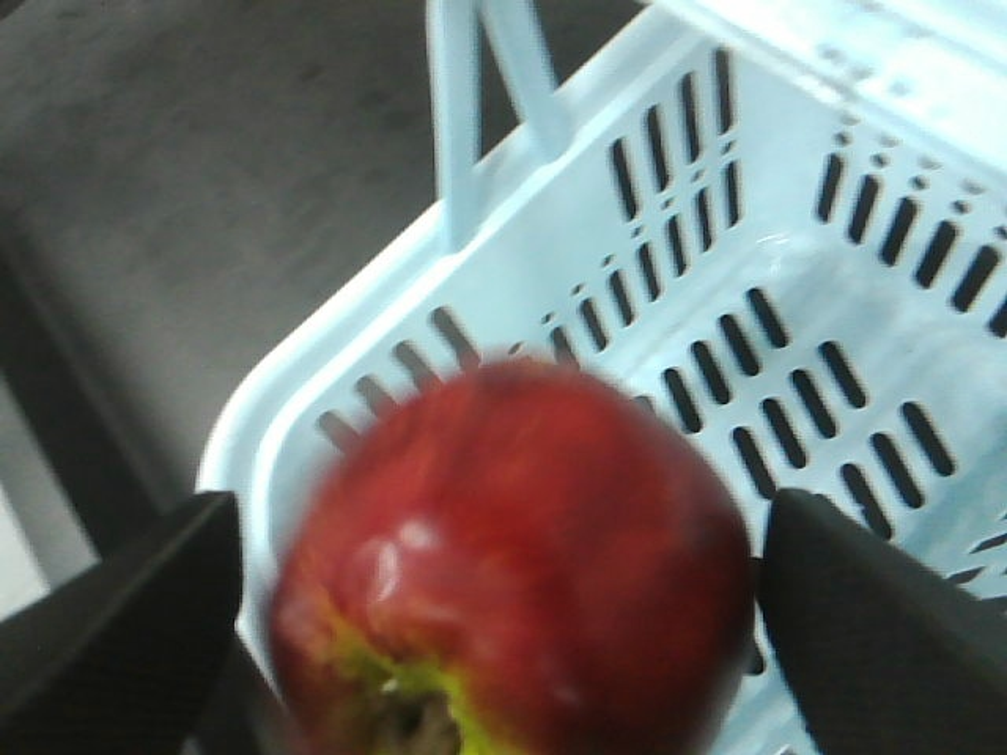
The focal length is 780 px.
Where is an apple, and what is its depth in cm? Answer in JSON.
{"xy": [515, 574], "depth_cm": 9.4}
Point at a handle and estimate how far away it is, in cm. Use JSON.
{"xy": [532, 114], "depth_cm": 22.3}
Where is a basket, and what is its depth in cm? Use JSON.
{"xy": [746, 220], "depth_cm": 32.4}
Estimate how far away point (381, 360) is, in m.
0.245
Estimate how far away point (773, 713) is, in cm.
29.7
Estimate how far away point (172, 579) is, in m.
0.095
